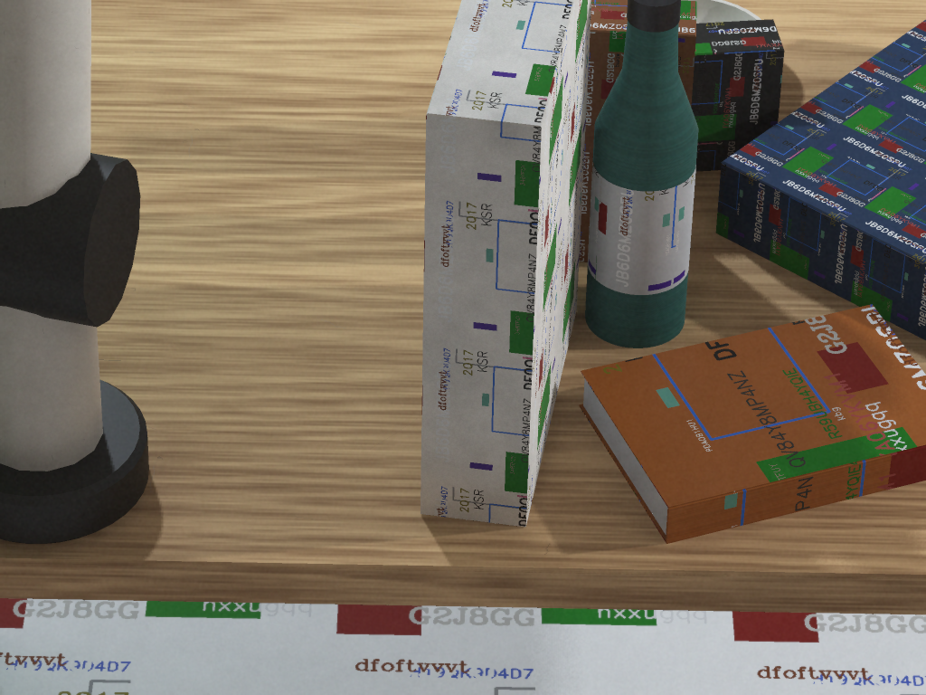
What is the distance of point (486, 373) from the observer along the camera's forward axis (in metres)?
1.912

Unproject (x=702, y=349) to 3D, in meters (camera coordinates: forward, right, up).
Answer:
(2.062, 0.139, -0.001)

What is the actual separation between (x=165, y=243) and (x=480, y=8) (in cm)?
36.3

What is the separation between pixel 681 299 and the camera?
210.0 centimetres

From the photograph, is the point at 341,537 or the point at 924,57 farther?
the point at 924,57

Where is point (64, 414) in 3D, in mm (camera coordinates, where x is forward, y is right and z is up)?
(1934, -217, -36)

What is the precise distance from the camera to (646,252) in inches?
81.10

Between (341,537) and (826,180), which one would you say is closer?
(341,537)

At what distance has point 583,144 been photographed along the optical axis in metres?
2.049

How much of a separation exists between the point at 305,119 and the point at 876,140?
0.371 m

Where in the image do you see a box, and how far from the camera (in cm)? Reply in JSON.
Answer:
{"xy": [500, 250], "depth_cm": 186.0}

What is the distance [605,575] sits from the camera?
1.951 m

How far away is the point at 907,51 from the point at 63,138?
0.651m

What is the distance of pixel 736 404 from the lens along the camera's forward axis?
2023 mm

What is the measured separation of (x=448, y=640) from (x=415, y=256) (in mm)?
844

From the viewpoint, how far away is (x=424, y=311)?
1893 mm

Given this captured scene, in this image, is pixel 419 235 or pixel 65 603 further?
pixel 65 603

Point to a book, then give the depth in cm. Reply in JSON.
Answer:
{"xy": [763, 422], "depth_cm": 201.1}

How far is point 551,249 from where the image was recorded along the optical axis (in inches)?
76.04
